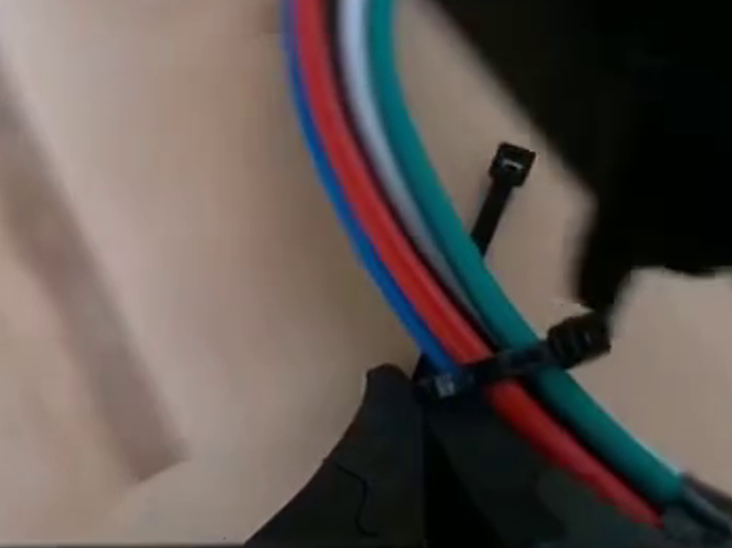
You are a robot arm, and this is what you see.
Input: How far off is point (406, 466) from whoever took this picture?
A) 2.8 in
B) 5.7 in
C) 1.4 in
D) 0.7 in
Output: A
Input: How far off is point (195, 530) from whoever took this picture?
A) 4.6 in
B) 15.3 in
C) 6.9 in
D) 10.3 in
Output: A
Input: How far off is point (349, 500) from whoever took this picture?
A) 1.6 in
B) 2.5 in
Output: B
